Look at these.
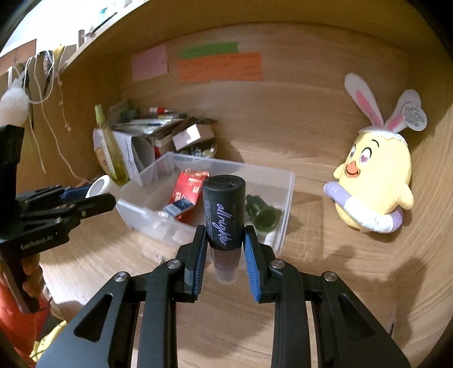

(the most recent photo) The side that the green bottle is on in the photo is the left.
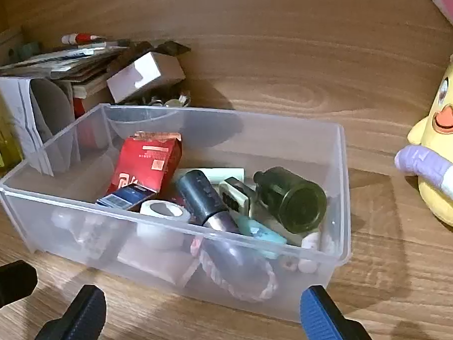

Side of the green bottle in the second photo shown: right.
